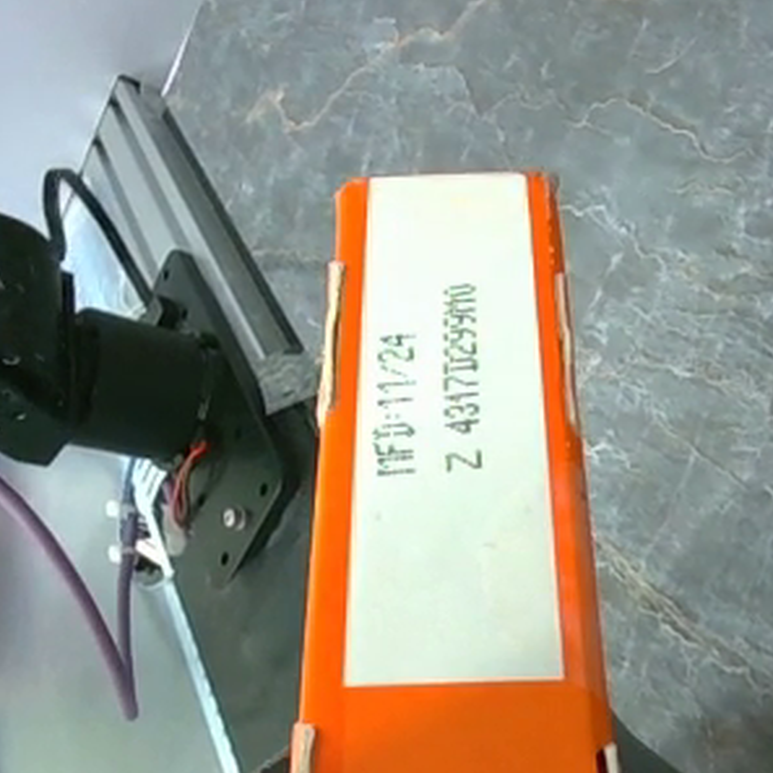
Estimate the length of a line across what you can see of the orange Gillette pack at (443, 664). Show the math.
Actual span ≈ 2.3 cm
Endpoints: (305, 664), (602, 664)
Apparent span = 602 - 305 = 297 px
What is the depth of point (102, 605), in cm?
56.5
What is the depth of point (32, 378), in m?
0.398
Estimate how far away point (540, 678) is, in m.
0.077
